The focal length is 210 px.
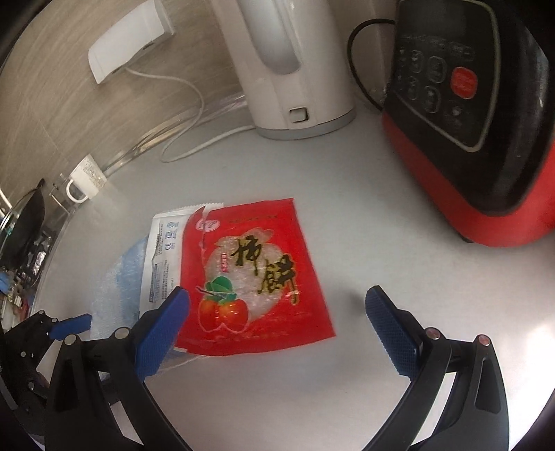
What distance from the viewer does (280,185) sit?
19.7cm

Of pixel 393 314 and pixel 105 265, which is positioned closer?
pixel 393 314

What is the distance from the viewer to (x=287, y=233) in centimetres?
15.4

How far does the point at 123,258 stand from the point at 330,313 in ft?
0.561

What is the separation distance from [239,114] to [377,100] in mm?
250

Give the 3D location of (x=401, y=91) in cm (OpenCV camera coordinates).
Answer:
(10.5, -11.5, 12.9)

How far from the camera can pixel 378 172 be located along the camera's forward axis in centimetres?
17.2

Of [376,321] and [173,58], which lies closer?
[376,321]

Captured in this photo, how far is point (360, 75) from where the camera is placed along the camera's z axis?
214 millimetres

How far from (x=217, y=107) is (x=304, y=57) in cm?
29.3

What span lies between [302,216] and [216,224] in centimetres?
6.8

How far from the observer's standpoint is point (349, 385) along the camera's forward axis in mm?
86

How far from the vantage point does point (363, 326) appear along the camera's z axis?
0.104 meters

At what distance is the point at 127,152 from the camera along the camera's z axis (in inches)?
17.23

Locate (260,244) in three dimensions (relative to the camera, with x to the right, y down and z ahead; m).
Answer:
(-0.011, 0.011, 0.150)

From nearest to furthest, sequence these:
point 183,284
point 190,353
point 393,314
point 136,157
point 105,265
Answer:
point 393,314, point 190,353, point 183,284, point 105,265, point 136,157

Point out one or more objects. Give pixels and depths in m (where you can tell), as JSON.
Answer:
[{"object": "white kettle", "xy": [281, 66], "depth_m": 0.153}, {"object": "wall socket", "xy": [128, 59]}, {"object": "white cord", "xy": [204, 145]}, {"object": "white printed wrapper", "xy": [165, 257], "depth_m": 0.150}, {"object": "red snack wrapper", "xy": [253, 274], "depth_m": 0.136}]

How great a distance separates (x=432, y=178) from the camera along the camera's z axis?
11.8 cm
